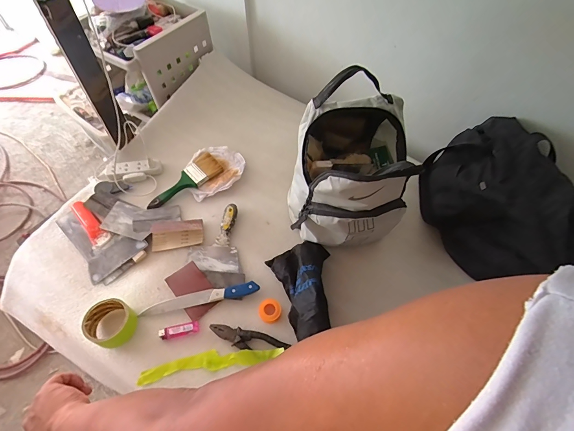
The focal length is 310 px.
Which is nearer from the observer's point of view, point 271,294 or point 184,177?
point 271,294

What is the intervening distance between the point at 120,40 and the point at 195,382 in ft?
3.272

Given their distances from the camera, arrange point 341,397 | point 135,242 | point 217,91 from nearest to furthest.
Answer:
point 341,397
point 135,242
point 217,91

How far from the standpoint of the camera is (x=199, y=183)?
84.5 cm

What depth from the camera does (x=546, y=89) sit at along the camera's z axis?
56.6 centimetres

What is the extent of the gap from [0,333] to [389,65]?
167.6cm

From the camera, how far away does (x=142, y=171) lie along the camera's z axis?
0.866m

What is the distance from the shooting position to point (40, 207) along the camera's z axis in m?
1.438

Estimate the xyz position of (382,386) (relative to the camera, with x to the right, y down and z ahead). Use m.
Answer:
(0.051, 0.091, 0.163)

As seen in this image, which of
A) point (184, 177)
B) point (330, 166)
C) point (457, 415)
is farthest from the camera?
point (184, 177)

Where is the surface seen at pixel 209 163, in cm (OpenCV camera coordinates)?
(-21.7, -14.5, 86.2)

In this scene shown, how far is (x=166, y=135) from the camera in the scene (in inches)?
37.28

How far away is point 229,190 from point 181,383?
0.477 meters

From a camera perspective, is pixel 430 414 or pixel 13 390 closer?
pixel 430 414

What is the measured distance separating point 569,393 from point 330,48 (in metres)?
1.071

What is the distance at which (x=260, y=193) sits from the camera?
0.852 meters

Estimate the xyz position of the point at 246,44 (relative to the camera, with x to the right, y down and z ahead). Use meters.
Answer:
(-0.148, -0.622, 1.114)

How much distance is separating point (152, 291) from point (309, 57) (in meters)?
0.900

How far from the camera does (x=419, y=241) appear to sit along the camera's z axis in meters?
0.772

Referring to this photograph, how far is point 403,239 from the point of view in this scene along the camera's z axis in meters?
0.776

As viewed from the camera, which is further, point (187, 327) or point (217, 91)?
point (217, 91)

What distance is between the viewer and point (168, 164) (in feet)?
2.968

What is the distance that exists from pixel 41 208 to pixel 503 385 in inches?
71.01
